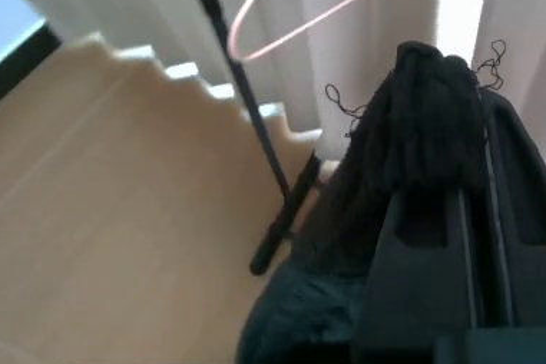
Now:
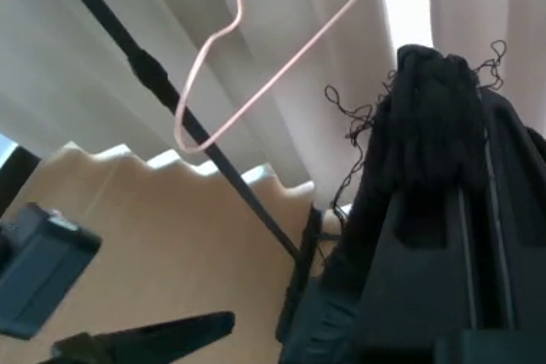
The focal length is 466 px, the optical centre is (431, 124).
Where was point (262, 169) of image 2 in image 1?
[274, 108]
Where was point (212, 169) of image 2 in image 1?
[227, 94]
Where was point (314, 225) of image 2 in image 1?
[311, 171]
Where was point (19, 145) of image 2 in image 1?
[47, 22]
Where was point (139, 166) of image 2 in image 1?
[157, 73]
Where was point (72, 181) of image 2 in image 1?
[86, 72]
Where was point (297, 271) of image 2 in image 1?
[284, 210]
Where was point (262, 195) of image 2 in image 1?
[271, 131]
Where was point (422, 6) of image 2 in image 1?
out of view
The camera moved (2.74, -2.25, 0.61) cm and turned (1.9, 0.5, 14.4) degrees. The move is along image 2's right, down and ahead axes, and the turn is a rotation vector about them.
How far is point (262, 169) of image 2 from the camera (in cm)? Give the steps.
Match in image 1: (274, 108)
Lens distortion: small
Without the rotation = (274, 108) rotated by (-1.9, -0.5, -14.4) degrees = (272, 163)
Disparity in x = 272 - 262 = 10 px
Pixels from centre = 272 - 431 = -159 px
Depth = (focal length * move right - pixels from centre * move ahead) / disparity = (466 * 2.74 - (-159) * 0.61) / 10 = (1276.84 - (-96.99)) / 10 = 1373.83 / 10 = 137.4 cm
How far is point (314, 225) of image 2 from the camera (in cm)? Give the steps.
Match in image 1: (311, 171)
Lens distortion: small
Without the rotation = (311, 171) rotated by (-1.9, -0.5, -14.4) degrees = (324, 216)
Disparity in x = 324 - 314 = 10 px
Pixels from centre = 324 - 431 = -107 px
Depth = (focal length * move right - pixels from centre * move ahead) / disparity = (466 * 2.74 - (-107) * 0.61) / 10 = (1276.84 - (-65.27)) / 10 = 1342.11 / 10 = 134.2 cm
